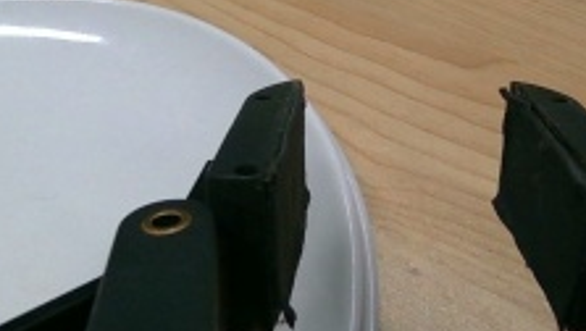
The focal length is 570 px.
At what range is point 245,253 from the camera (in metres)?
0.08

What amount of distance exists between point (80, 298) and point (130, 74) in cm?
12.2

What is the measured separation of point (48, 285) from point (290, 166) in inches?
3.47

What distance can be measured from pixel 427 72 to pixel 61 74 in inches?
4.65

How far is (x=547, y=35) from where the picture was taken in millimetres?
199

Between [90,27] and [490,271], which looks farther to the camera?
[90,27]

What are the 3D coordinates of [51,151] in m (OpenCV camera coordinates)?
(-0.069, -0.005, 0.173)

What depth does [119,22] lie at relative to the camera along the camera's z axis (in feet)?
0.61

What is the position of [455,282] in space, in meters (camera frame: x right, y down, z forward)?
(0.040, 0.028, 0.139)

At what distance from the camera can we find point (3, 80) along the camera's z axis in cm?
18.7

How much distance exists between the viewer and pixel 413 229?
0.494 feet

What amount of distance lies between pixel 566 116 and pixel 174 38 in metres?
0.13

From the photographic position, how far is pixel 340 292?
0.12m

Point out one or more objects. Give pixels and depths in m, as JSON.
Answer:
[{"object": "bigger white plate", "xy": [1, 164], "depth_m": 0.172}]

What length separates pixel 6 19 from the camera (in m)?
0.19

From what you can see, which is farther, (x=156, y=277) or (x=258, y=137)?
(x=258, y=137)

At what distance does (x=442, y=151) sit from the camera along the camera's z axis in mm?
167

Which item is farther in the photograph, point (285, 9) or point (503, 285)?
point (285, 9)
